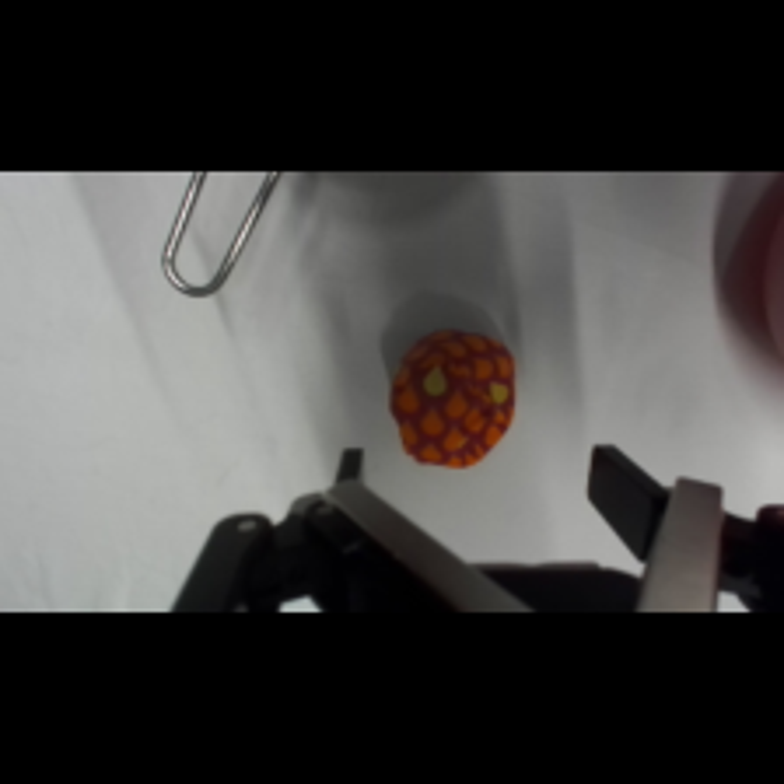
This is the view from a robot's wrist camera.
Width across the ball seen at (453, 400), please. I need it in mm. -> 62 mm.
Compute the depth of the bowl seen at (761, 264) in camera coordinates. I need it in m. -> 0.219 m.
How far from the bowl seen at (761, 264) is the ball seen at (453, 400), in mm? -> 180 mm.
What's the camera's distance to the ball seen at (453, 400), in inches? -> 7.6 in.
